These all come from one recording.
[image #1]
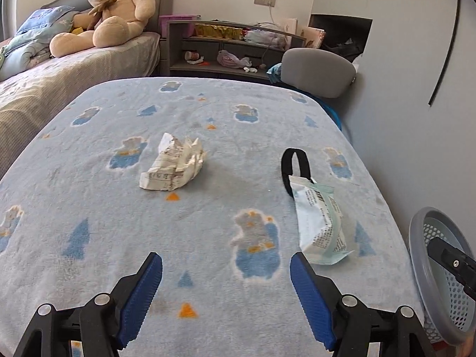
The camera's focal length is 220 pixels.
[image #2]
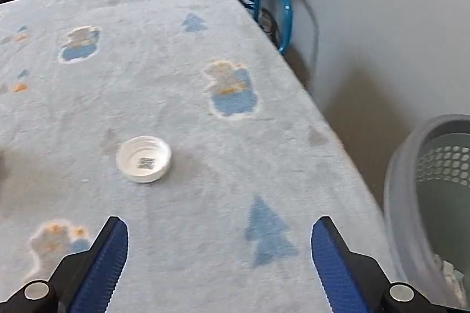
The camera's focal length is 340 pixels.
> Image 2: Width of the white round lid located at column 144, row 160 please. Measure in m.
0.045 meters.
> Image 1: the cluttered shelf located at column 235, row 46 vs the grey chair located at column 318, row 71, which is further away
The cluttered shelf.
